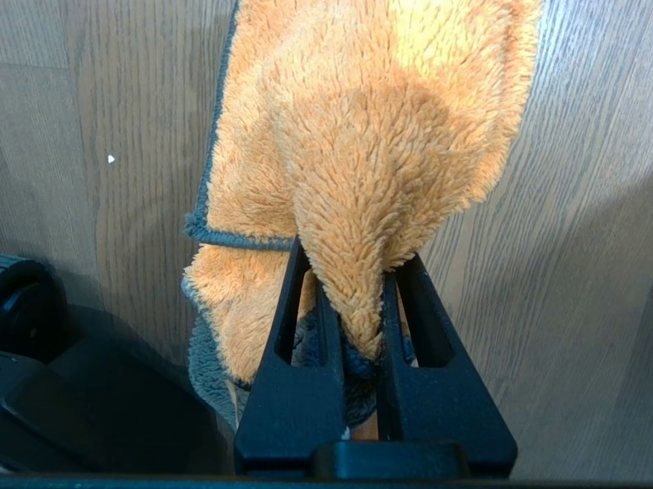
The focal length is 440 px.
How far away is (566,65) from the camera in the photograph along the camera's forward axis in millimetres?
391

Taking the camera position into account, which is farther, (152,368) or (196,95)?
(152,368)

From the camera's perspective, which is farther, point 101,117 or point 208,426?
point 208,426

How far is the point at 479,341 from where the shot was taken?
0.515m

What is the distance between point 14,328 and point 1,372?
0.388 ft

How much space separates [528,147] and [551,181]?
0.148 feet

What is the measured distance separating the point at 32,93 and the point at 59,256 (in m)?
0.175

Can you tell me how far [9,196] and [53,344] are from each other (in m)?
0.170

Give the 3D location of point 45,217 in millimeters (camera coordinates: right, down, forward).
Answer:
(-304, -29, 457)

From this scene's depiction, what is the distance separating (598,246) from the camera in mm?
465

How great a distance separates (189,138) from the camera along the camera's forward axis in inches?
16.54

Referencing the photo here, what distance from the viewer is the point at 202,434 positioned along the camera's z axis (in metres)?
0.491

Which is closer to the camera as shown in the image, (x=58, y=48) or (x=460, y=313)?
(x=58, y=48)

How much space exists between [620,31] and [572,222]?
0.178 metres

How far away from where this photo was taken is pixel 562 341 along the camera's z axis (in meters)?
0.515

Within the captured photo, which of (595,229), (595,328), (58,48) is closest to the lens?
(58,48)

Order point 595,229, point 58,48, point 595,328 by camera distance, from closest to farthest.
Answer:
point 58,48 < point 595,229 < point 595,328

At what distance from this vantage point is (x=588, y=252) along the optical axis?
0.467 meters

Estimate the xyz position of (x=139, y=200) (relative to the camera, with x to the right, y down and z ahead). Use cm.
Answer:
(-19.7, -4.6, 44.7)

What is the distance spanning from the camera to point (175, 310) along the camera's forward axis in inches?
19.69

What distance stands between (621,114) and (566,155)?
0.190ft

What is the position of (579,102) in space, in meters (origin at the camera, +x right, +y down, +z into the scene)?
(0.233, -0.132, 0.405)

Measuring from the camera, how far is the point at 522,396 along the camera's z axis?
55.2cm
